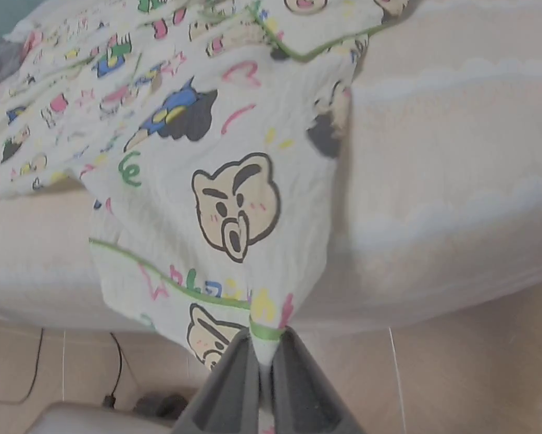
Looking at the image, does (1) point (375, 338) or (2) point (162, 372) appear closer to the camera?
(1) point (375, 338)

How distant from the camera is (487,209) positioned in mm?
112

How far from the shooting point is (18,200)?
17.5cm

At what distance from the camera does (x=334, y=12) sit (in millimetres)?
144

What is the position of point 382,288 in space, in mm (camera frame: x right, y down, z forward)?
(64, 42, 148)

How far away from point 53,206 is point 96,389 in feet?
2.045

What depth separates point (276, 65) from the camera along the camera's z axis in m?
0.145

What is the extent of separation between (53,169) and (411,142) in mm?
236

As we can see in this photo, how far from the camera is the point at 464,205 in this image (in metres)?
0.114

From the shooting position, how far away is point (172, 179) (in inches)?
4.79

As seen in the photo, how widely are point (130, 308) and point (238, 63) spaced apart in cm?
14.8

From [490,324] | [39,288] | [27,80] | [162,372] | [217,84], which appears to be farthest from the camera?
[162,372]

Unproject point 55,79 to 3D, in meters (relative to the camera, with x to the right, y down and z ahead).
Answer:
(-0.289, -0.177, 0.266)

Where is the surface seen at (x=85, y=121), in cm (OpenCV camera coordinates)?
(-15.7, -7.8, 18.8)

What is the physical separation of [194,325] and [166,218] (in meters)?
0.050

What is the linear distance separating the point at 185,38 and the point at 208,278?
0.198 metres

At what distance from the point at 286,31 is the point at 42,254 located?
23.1cm

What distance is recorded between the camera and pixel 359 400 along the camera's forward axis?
423mm

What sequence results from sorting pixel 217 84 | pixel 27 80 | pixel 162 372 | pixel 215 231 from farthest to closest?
pixel 162 372 → pixel 27 80 → pixel 217 84 → pixel 215 231

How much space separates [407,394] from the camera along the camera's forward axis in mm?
407

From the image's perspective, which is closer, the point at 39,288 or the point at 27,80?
the point at 39,288

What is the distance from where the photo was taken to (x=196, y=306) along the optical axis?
112 mm

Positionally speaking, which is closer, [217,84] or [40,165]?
[217,84]
